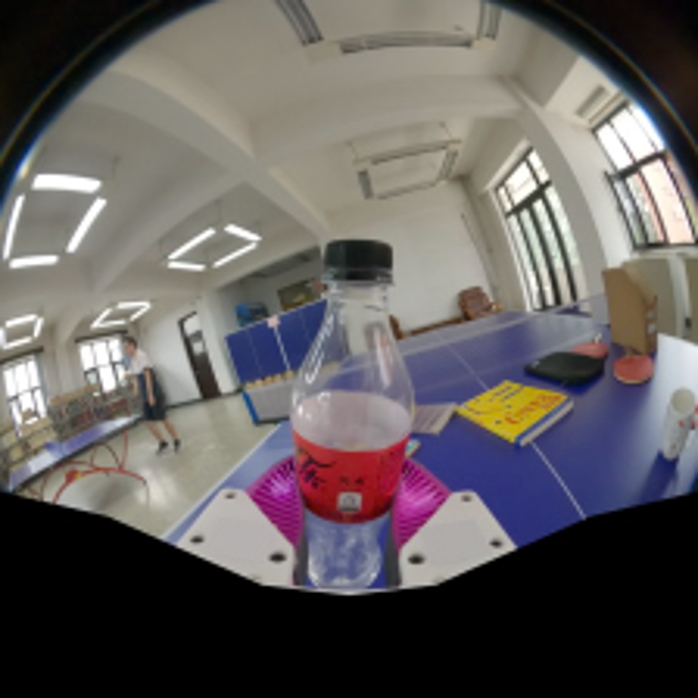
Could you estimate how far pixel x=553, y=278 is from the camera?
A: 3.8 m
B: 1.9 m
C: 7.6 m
A
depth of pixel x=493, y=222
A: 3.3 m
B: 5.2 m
B
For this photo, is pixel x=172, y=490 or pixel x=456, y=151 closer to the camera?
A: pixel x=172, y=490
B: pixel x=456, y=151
A
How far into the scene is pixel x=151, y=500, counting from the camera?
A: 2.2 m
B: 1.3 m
A
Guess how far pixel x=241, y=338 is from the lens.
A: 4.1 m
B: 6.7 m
B
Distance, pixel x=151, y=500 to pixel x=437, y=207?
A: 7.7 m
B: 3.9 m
A
